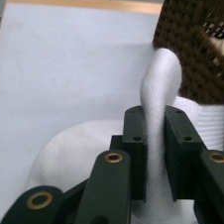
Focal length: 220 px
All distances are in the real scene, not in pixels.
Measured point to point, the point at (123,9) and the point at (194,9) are 0.219 m apart.
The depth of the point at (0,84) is 0.231 m.
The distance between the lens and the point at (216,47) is 0.195 m.
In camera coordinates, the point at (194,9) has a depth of 0.217 m.
